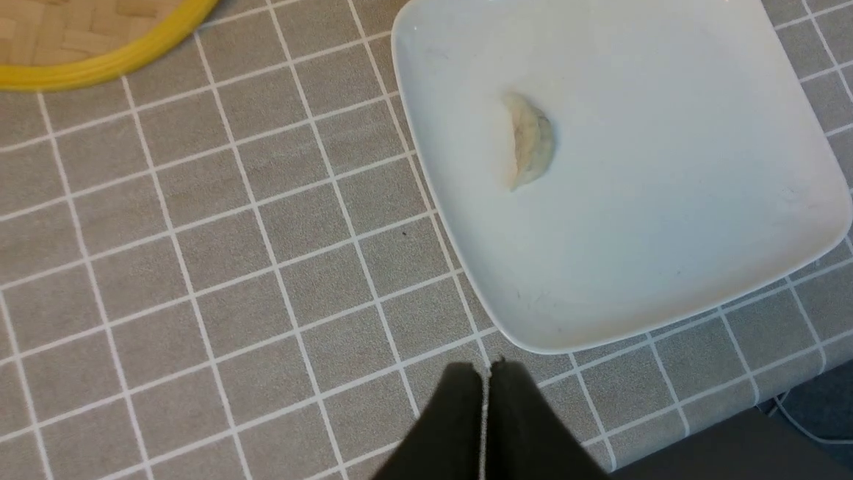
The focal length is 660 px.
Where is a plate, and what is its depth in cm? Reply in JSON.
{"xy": [687, 203], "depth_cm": 40.6}
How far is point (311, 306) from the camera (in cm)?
37.9
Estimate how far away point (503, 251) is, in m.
0.390
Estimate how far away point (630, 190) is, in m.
0.405
